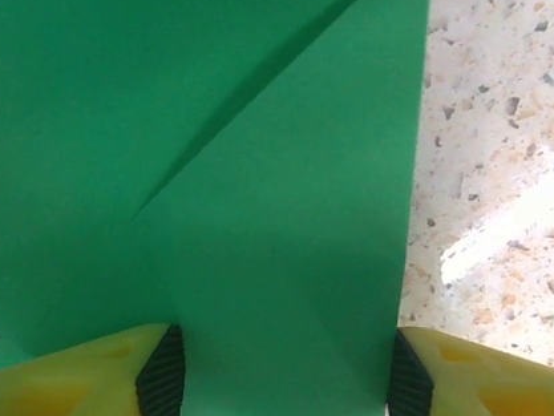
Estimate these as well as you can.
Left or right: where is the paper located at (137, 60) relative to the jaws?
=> left
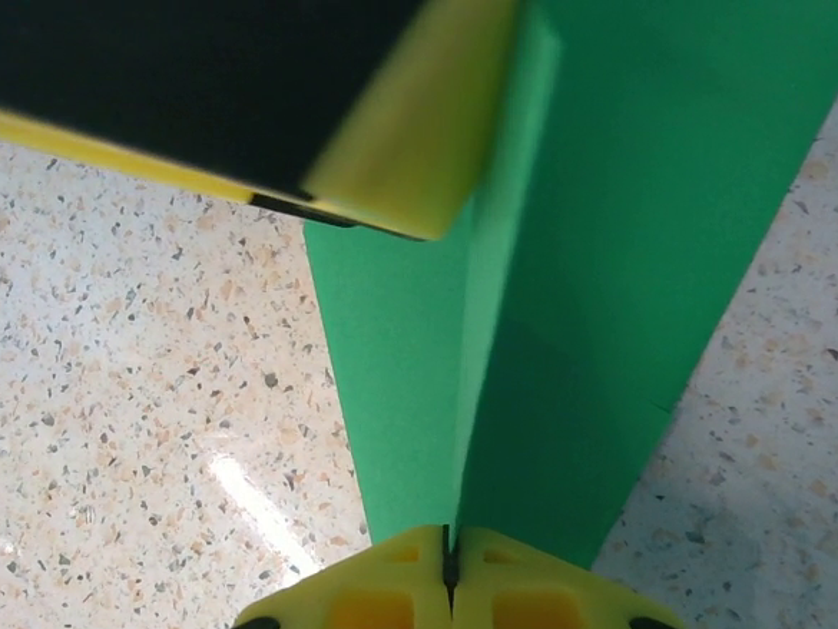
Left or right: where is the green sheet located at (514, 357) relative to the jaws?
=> right
